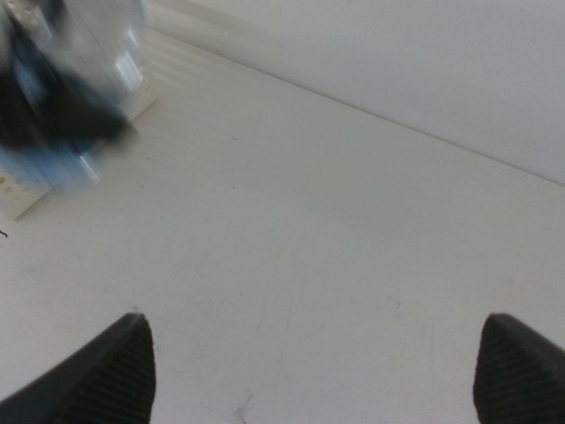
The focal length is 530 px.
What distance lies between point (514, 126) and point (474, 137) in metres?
0.049

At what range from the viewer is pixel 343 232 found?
545 millimetres

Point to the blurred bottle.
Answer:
(102,50)

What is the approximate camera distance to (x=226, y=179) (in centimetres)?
59.2

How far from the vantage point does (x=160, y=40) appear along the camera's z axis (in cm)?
74.9

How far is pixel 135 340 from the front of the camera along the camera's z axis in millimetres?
105

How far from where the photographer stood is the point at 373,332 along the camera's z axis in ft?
1.575

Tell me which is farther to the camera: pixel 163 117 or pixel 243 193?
pixel 163 117

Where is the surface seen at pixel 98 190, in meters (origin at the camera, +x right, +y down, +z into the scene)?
(-0.204, -0.024, 0.593)

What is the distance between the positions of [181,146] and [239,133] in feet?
0.227

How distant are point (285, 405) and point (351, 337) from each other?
0.275 feet

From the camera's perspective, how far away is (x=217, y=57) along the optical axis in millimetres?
720

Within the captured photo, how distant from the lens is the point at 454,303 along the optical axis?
1.635 ft

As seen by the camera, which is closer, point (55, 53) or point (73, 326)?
point (55, 53)

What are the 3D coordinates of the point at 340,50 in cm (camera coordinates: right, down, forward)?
(6.7, -18.6, 61.3)

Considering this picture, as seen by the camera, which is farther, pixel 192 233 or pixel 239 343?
pixel 192 233

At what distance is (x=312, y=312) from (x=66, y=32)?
311 millimetres

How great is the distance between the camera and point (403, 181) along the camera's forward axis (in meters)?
0.582
